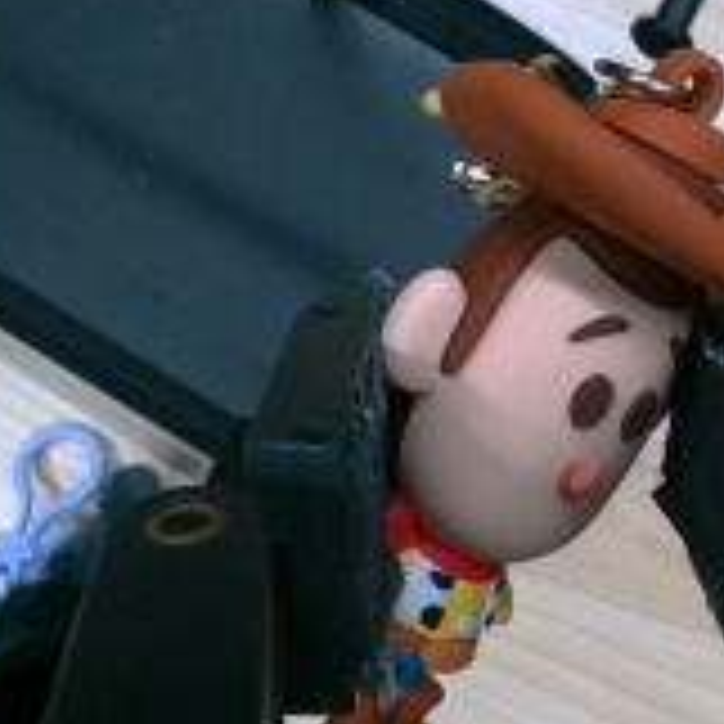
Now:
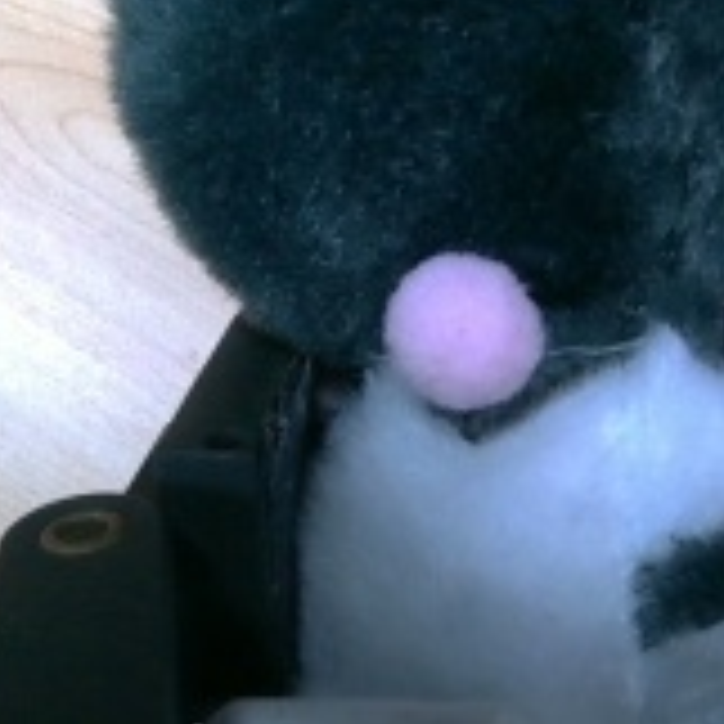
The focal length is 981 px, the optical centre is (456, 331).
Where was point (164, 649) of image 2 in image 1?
on the gripper
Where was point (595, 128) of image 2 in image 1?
out of view
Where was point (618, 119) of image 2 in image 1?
out of view
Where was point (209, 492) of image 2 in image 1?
on the gripper
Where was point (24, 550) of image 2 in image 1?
on the gripper
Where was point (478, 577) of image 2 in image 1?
out of view
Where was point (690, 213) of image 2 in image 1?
out of view
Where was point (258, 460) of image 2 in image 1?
on the gripper
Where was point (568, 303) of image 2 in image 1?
out of view
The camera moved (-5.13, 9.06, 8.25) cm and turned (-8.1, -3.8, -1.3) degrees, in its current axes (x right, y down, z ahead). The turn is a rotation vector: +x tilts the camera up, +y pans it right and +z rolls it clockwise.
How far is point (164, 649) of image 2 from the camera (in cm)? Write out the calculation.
Same point in image 1: it moves with the camera, so can't triangulate
Estimated depth ≈ 5.9 cm
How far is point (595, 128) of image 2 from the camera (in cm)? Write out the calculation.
Same point in image 1: out of view, so can't triangulate
Estimated depth ≈ 6.2 cm
